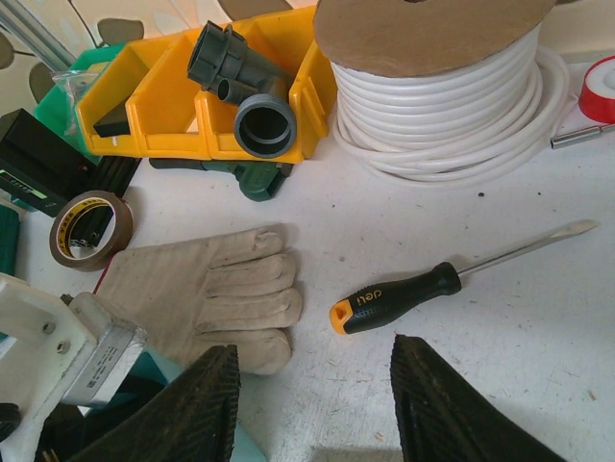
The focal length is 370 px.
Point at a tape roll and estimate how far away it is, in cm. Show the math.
Pixel: (92, 199)
Endpoints: (57, 261), (123, 201)
Apparent size = sqrt((123 - 57)**2 + (261 - 201)**2) = 89 px
Real size ~ 10.2 cm
Depth = focal length * real size / apparent size = 370 * 10.2 / 89 = 42.4 cm
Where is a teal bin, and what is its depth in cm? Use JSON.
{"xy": [52, 110], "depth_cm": 58.2}
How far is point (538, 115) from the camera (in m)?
0.290
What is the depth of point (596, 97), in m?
0.292
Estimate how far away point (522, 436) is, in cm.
5.1
